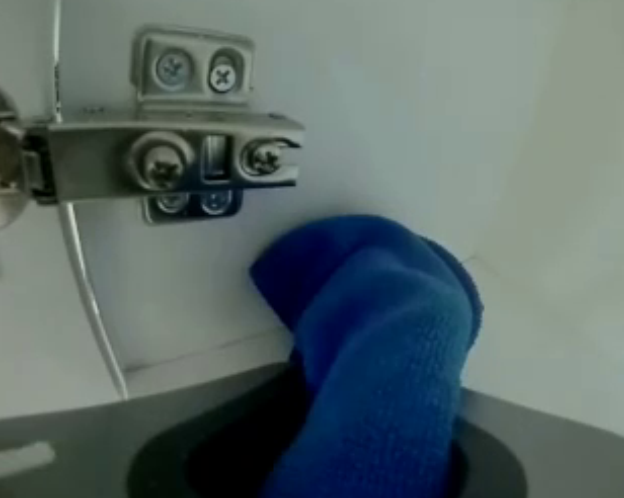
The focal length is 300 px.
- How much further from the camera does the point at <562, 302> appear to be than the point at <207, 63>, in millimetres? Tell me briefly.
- The point at <562, 302> sits 108 millimeters further back.
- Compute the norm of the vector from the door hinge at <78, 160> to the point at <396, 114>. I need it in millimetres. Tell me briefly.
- The distance is about 100 millimeters.
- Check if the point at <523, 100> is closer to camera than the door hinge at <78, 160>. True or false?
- False.
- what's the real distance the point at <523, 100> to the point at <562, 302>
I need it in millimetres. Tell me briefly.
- That's roughly 137 millimeters.
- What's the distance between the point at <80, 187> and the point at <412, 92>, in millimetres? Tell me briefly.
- ~108 millimeters
